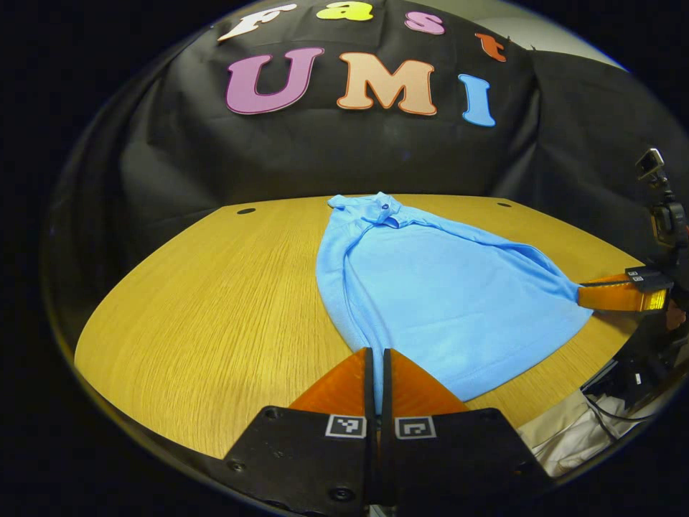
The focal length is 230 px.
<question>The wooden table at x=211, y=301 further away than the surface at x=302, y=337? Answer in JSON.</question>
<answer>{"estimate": true}</answer>
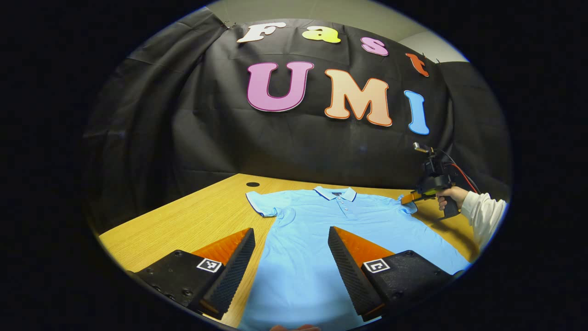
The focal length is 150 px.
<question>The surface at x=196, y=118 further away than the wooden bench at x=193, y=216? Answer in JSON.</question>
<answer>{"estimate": true}</answer>
